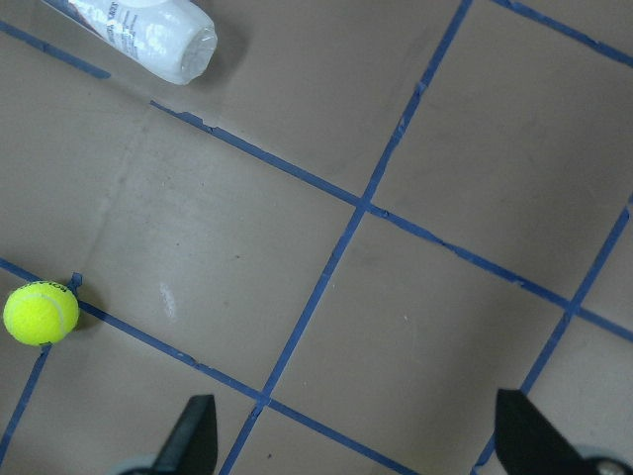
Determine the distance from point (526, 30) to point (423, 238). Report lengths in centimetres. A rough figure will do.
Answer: 23
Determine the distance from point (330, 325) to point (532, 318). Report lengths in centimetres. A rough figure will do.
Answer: 21
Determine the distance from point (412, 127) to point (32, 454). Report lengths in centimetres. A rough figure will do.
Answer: 57
